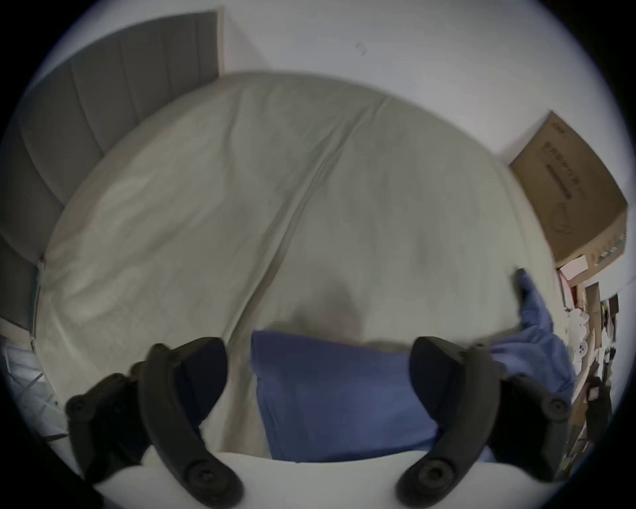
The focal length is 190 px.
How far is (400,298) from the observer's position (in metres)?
0.159

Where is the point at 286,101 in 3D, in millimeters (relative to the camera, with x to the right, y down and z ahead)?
(-67, -326, 311)

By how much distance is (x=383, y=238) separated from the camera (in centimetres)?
18.5

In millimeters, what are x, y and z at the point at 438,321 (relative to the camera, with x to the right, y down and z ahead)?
(118, 65, 154)

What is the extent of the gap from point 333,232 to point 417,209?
4.91 inches

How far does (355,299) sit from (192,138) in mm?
334

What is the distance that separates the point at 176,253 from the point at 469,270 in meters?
0.327

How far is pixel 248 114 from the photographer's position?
0.267 m

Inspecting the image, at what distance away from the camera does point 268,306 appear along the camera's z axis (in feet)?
0.452

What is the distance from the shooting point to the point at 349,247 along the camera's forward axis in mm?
173

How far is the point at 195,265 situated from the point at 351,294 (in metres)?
0.137

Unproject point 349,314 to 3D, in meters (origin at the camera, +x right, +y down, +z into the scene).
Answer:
(0.025, 0.048, 0.146)

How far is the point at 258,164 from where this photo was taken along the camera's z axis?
0.205 meters

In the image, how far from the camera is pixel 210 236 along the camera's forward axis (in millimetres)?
155

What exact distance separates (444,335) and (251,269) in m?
0.191

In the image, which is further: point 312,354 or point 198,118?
point 198,118

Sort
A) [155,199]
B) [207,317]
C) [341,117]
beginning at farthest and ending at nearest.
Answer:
[341,117]
[155,199]
[207,317]

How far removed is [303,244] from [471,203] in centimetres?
31.3

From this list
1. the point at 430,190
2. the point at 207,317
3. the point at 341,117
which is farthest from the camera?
the point at 341,117

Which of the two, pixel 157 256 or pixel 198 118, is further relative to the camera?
pixel 198 118

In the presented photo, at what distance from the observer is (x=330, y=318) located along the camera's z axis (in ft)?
0.466

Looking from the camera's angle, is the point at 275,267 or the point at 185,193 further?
the point at 185,193

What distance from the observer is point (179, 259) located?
141 millimetres
